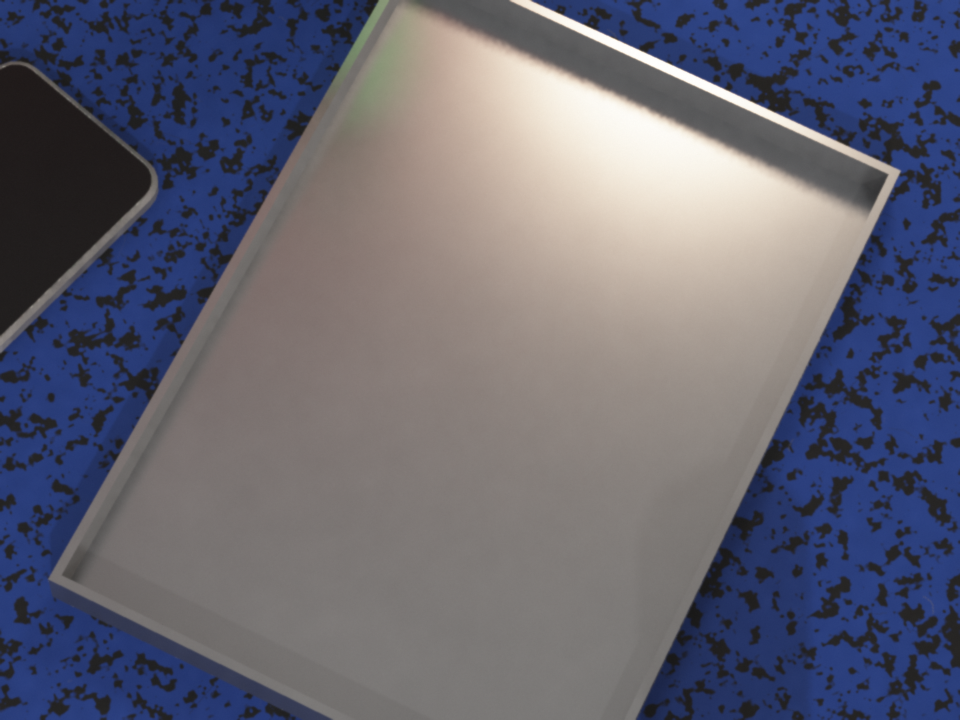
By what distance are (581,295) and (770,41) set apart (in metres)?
0.121

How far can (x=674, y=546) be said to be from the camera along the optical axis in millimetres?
1017

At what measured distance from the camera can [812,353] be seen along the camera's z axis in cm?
103.0

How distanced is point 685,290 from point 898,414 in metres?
0.083

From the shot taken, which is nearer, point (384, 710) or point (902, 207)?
point (384, 710)

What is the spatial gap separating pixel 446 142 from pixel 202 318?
0.111m

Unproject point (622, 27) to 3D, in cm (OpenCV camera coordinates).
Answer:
(5.0, -11.7, 109.0)

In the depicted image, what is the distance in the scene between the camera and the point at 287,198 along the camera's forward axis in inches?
41.54

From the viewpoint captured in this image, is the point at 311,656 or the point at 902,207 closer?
the point at 311,656

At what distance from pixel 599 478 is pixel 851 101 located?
17.0 cm

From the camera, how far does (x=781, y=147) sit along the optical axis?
42.23 inches

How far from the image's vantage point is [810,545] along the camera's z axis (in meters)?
1.023

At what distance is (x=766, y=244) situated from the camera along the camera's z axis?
1.059 metres

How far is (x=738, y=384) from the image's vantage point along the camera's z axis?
103.9 centimetres

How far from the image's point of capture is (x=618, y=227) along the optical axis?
1058 mm

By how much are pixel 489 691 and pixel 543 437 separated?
89 millimetres

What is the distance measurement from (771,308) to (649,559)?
0.329 feet

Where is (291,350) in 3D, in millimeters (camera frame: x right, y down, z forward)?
(-63, -3, 1035)

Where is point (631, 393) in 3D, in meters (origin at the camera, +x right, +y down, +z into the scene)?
(0.051, 0.011, 1.036)

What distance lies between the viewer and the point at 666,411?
3.392 ft
